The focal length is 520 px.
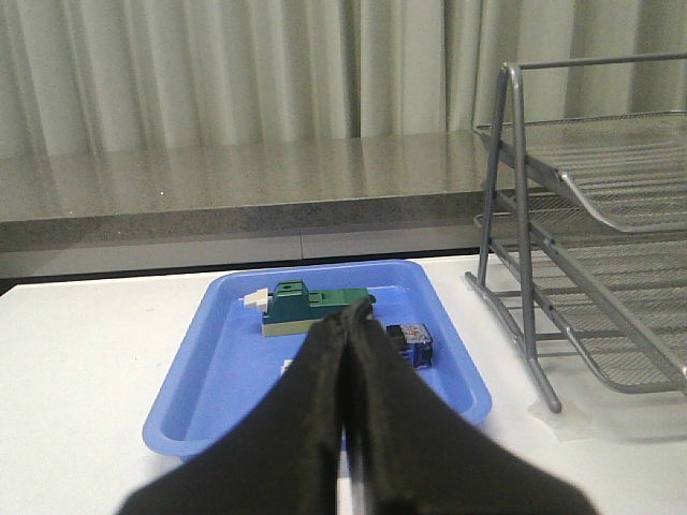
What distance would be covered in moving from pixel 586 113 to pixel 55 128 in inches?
49.17

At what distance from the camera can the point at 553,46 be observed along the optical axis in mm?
1210

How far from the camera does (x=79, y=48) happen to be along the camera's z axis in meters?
1.173

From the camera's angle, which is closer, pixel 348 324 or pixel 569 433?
pixel 348 324

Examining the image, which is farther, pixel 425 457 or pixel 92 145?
pixel 92 145

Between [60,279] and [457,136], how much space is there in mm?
828

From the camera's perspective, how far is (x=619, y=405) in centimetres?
42.6

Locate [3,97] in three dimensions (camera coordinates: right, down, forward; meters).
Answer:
(-0.754, -0.302, 1.175)

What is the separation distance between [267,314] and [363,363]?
1.543ft

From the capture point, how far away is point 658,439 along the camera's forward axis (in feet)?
1.269

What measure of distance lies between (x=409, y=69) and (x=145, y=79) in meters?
0.606

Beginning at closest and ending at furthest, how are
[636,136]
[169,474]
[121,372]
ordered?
[169,474] → [121,372] → [636,136]

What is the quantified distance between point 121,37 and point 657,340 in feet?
4.040

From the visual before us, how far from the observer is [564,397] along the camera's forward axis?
0.440m

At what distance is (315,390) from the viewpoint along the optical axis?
0.085 m

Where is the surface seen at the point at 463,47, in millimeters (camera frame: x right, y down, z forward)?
(269, -420, 1195)

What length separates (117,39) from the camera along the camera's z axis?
1182 millimetres

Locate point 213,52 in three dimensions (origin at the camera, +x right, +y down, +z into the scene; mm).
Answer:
(-293, -407, 1186)

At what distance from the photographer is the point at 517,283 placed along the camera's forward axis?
2.054ft

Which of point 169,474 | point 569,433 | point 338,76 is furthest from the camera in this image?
point 338,76

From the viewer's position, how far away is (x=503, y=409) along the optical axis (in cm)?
43.2

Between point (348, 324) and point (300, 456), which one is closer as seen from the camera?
point (300, 456)

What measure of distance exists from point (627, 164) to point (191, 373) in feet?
1.552
